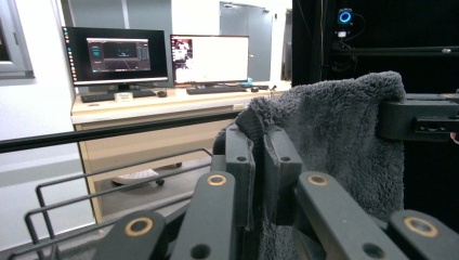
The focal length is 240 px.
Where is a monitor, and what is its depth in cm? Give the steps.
Position in the image: (209, 56)
Edge pixels: (172, 60), (247, 60)
Apparent size = 247 − 172 = 75 px
Actual size ≈ 59.8 cm
Distance from the camera = focal length × actual size / apparent size = 240 × 59.8 / 75 = 191.4 cm
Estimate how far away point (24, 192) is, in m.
1.144
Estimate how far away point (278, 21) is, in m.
5.580
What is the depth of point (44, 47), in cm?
105.1
